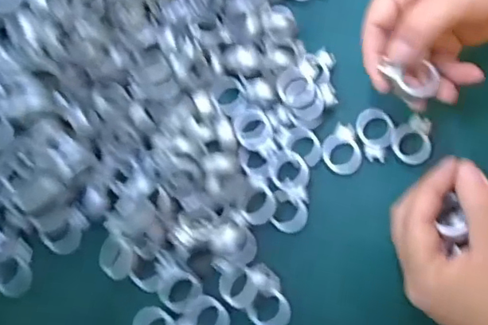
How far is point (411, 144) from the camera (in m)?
0.368
